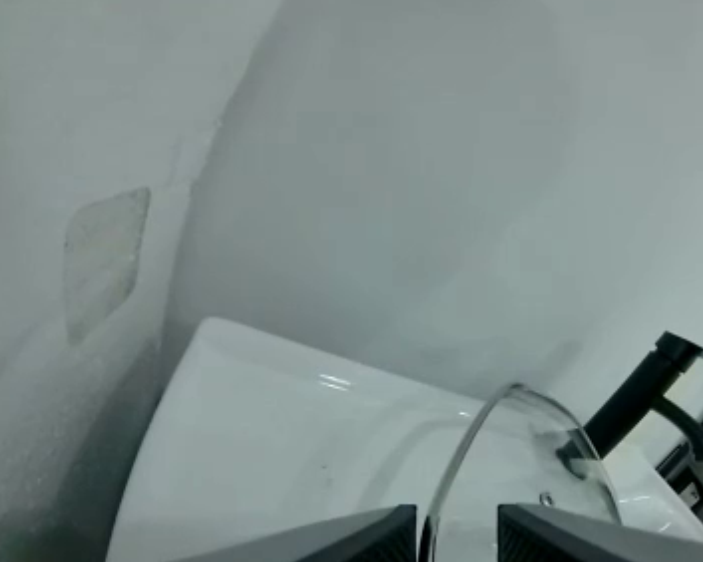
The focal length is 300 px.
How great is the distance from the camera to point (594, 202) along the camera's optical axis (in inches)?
8.88

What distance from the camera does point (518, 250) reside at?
0.236 metres

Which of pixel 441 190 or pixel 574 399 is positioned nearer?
pixel 441 190

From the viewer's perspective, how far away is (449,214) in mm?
225

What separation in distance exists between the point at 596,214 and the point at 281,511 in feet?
1.108

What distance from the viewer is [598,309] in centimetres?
25.8

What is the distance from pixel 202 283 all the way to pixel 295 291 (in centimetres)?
6.8

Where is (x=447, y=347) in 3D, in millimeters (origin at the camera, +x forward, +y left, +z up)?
(258, -85, -59)

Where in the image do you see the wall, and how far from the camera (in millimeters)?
[415,96], 198 millimeters

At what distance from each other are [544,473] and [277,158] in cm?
33.7

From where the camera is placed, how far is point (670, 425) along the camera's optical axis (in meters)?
0.340

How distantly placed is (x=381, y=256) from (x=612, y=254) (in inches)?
9.55

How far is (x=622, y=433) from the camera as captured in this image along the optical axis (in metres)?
0.183

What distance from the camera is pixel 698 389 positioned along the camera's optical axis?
322mm

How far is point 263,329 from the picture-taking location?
0.241 metres

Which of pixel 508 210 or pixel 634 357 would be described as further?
pixel 634 357

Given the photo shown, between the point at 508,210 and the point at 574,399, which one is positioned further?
the point at 574,399

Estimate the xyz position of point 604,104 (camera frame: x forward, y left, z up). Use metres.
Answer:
(0.198, -0.200, 0.174)
